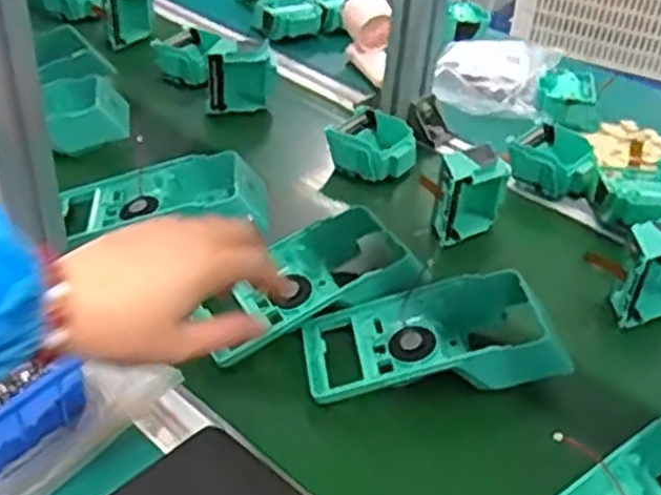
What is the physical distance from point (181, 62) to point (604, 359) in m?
0.565

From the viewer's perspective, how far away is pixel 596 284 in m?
0.703

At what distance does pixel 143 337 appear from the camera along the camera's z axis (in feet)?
1.393

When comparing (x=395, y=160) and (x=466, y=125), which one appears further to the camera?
(x=466, y=125)

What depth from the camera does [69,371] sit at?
1.622 ft

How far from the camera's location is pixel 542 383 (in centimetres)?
58.6

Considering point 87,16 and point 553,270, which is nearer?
point 553,270

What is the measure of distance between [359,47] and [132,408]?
1.924ft

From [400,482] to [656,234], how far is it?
0.287m

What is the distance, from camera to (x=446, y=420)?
561 mm

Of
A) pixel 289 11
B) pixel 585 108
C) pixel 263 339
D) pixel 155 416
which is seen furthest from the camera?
pixel 289 11

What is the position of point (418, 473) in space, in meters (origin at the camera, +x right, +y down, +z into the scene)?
(0.059, 0.151, 0.532)

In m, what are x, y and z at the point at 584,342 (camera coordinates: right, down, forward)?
(0.216, 0.080, 0.679)

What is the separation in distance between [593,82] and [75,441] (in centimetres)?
69.4

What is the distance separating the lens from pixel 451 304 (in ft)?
2.023

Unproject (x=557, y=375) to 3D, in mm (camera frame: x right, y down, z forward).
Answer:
(166, 94, 582)

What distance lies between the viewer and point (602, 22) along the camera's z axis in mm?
2362

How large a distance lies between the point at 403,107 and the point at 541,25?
5.731 ft

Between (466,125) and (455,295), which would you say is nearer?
(455,295)

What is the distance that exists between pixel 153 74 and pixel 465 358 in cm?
55.3

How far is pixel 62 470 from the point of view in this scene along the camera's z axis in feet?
1.616

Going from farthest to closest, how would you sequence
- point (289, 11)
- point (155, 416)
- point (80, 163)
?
point (289, 11)
point (80, 163)
point (155, 416)

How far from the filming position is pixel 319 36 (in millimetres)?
1051
